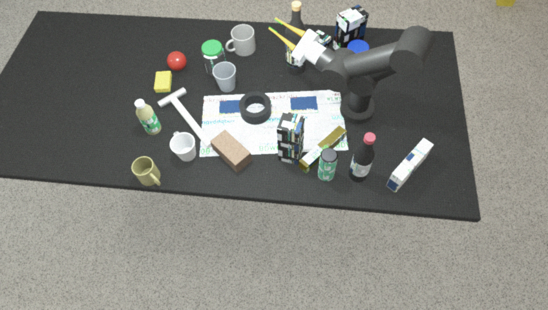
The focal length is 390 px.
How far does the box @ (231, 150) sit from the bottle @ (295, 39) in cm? 44
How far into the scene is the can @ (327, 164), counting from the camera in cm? 117
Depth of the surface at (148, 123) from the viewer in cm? 133
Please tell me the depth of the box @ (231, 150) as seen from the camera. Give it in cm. 128
